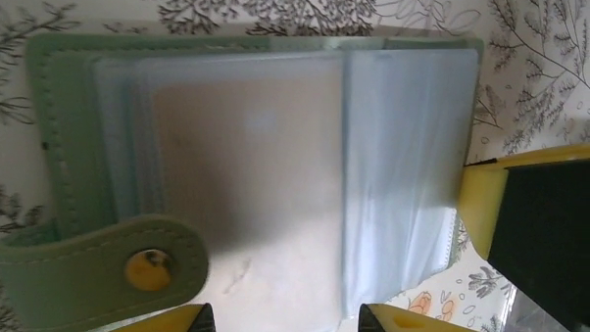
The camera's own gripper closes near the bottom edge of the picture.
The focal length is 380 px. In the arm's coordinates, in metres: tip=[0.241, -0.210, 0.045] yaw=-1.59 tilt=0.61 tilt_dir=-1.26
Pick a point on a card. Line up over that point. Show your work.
Card: at (248, 163)
Spot straight below the gripper: (242, 280)
Error right in the image ≈ 0.003 m
Error up in the image ≈ 0.035 m
Image right, in the arm's axes = (cos(yaw), sin(yaw)) = (cos(-1.59), sin(-1.59)) = (-0.019, -1.000)
Image up, in the arm's axes = (-sin(yaw), cos(yaw)) = (1.000, -0.019)
Move = error right × image right + error up × image up = 0.003 × (-0.019, -1.000) + 0.035 × (1.000, -0.019) = (0.035, -0.004) m
New position = tip + move = (0.241, -0.210) + (0.035, -0.004) = (0.276, -0.214) m
Length of the move = √(0.035² + (-0.004)²) = 0.035 m
Lined up already (within 0.02 m)? 0.035 ≥ 0.02, so no
